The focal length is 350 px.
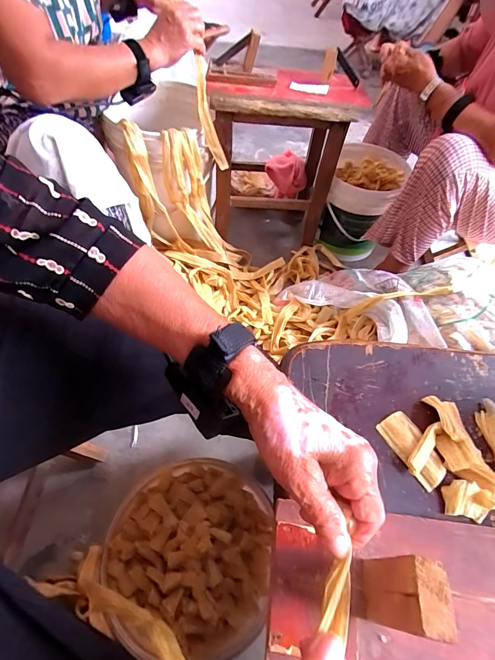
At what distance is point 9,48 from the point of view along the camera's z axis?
1.779 ft

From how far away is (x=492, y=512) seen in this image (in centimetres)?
33.7

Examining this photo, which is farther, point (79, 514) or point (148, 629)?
point (79, 514)

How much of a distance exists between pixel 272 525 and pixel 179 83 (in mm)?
1037

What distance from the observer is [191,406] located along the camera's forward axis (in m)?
0.298

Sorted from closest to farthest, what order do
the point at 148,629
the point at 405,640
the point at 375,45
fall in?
the point at 405,640 → the point at 148,629 → the point at 375,45

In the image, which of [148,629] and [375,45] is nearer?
[148,629]

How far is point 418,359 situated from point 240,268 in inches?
26.79

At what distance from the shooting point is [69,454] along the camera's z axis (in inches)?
27.09

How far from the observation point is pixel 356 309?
2.866 ft

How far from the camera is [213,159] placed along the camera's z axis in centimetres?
85.7

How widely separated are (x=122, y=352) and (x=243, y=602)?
1.218 ft

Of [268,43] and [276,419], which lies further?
[268,43]

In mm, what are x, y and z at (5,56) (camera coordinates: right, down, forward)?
(-381, -431, 557)

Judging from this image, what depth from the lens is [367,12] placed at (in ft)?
5.514

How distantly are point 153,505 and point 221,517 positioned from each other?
0.320ft

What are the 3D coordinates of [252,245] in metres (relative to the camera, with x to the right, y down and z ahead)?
(0.016, -0.270, 1.123)

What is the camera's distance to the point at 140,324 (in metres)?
0.270

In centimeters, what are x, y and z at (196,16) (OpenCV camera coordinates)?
(-9.2, -56.3, 63.5)

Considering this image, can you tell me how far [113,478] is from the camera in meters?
0.718

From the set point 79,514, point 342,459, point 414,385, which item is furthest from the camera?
point 79,514

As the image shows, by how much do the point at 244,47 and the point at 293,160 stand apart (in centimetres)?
35.3

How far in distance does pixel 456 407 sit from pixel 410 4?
243.3 centimetres
